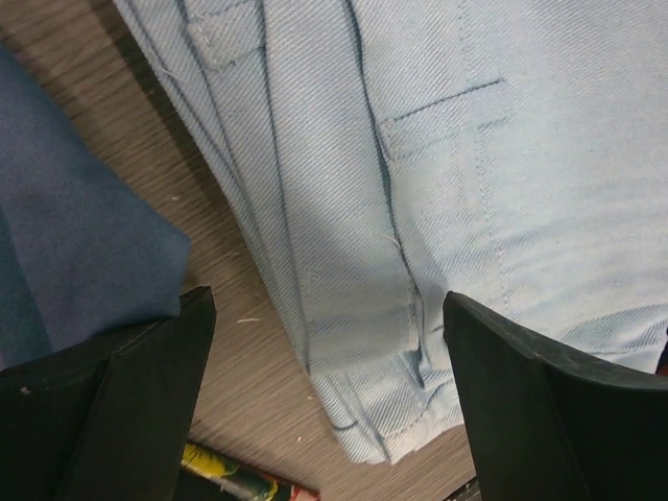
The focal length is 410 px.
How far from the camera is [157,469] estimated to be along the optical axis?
0.101 metres

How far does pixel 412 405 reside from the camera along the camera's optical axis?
0.574 feet

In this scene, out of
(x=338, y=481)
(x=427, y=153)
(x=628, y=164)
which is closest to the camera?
(x=427, y=153)

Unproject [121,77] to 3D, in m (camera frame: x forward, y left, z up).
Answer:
(0.124, 0.065, 0.054)

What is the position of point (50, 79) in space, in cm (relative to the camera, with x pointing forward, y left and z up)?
(11.9, 8.3, 5.1)

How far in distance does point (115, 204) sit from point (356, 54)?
8.0 cm

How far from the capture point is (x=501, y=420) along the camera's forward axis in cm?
9.8

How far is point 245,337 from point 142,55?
10.6 cm

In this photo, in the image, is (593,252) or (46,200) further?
(593,252)

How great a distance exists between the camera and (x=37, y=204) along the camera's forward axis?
3.71 inches

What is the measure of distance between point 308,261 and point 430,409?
0.094 meters

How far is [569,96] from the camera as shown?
0.490 feet

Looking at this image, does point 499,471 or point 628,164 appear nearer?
point 499,471

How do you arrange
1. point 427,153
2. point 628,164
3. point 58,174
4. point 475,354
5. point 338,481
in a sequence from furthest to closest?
point 338,481 > point 628,164 > point 427,153 > point 475,354 > point 58,174

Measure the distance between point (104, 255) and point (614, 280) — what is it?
20.2 cm

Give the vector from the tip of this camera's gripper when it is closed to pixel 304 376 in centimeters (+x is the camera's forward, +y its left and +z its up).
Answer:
(3.3, 1.1, -3.8)

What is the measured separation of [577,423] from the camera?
2.68 inches

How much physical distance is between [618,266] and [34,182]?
0.217 metres

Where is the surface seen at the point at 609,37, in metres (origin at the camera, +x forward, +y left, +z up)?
(0.145, -0.098, 0.077)

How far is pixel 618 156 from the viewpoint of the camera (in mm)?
163

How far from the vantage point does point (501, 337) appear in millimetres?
99

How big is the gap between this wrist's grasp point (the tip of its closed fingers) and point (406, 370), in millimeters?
48

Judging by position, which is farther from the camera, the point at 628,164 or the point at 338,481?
the point at 338,481

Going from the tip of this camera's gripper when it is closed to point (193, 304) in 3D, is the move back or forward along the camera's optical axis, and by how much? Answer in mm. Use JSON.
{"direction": "back", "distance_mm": 22}

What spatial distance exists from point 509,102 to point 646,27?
0.193ft

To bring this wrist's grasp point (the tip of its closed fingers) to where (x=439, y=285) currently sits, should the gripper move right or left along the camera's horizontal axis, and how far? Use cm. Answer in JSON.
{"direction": "right", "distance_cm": 4.2}

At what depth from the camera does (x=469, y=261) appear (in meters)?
0.157
